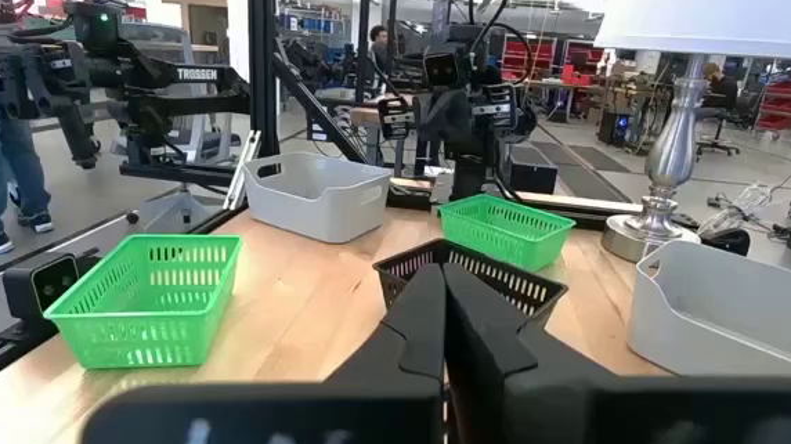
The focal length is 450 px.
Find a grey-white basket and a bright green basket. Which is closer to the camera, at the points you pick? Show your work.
Grey-white basket: at (734, 317), depth ≈ 45.8 cm
Bright green basket: at (492, 228), depth ≈ 56.0 cm
Compare the depths: 45.8 < 56.0
Closer: grey-white basket
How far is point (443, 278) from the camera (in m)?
0.09
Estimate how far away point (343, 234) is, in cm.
61.5
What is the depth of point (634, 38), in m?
0.53
